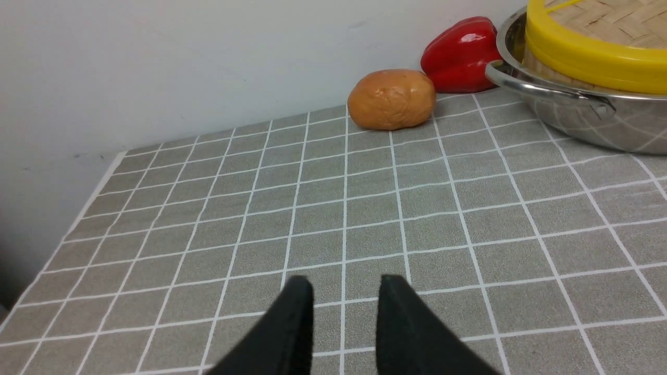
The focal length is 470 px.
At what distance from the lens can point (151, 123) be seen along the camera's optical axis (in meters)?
0.577

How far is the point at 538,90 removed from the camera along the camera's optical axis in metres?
0.346

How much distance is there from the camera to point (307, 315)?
0.318ft

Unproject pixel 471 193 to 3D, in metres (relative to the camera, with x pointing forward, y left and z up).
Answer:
(0.380, -0.109, 0.000)

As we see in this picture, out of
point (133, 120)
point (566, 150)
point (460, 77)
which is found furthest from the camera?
point (133, 120)

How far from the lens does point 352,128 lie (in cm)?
50.6

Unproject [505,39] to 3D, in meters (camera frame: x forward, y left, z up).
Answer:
(0.429, -0.153, 0.140)

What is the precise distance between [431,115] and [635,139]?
0.192 m

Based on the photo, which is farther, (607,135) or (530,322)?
(607,135)

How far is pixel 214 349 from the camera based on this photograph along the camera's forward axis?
1.022 feet

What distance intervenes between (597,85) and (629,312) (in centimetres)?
17.2

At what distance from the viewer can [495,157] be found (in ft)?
1.345

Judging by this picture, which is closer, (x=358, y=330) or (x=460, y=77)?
(x=358, y=330)

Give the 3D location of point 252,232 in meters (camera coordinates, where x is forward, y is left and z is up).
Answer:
(0.402, 0.072, -0.033)

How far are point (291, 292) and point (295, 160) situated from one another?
382 mm

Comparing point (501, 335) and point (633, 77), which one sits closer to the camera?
point (501, 335)

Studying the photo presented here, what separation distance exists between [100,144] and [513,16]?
1.629 ft

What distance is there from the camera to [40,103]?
0.555 m

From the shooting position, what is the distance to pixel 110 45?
515 millimetres

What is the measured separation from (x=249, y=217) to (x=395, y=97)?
178mm

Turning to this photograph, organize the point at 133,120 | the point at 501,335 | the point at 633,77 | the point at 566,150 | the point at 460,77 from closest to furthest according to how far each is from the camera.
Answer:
the point at 501,335 < the point at 633,77 < the point at 566,150 < the point at 460,77 < the point at 133,120

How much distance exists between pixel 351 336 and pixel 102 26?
1.396 ft

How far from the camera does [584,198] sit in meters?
0.350
